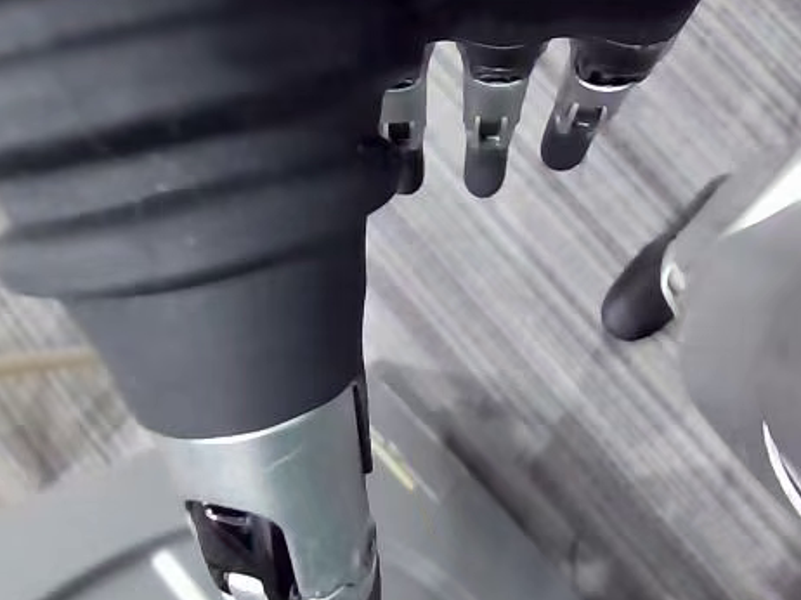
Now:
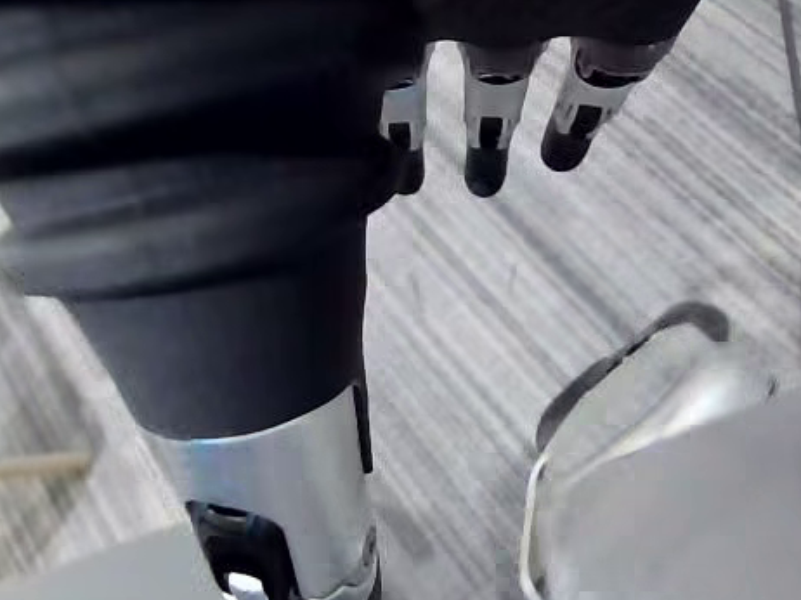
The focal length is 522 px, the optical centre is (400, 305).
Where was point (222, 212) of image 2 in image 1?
on the gripper
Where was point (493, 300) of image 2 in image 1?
[561, 189]
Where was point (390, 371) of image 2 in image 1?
[456, 254]
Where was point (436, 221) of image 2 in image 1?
hidden
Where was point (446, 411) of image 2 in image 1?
[514, 291]
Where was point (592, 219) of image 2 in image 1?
[660, 111]
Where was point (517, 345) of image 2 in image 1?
[583, 231]
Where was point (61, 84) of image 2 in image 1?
on the gripper
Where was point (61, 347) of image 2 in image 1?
hidden
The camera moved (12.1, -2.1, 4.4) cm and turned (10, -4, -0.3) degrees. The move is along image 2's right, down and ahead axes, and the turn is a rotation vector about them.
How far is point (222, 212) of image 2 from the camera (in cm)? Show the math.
Same point in image 1: it moves with the camera, so can't triangulate
Depth by eye ≈ 4.8 cm
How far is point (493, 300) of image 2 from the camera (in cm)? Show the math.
Same point in image 1: (561, 189)
Lens distortion: small
Without the rotation = (561, 189) rotated by (-10, 4, 0.3) degrees = (598, 281)
Shift in x = 598 − 493 = 105 px
Pixels from centre = 598 − 400 = 198 px
Depth = (focal length × move right − pixels from centre × move ahead) / shift = (522 × 12.1 − 198 × 4.4) / 105 = (6316.2 − 871.2) / 105 = 5445 / 105 = 51.9 cm
